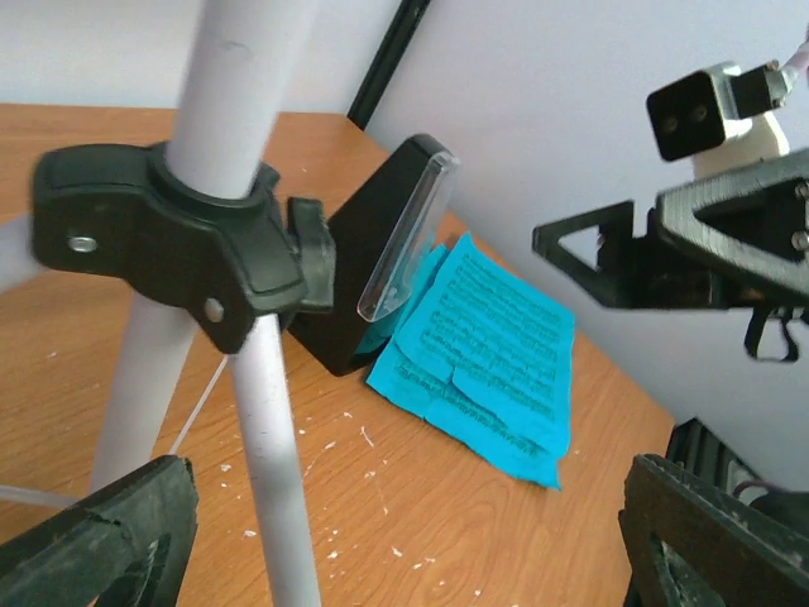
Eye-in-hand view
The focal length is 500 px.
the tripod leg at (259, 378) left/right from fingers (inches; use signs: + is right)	-1.4
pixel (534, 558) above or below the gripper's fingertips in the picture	below
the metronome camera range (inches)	14.8
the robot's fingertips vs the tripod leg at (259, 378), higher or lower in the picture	lower
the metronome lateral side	left
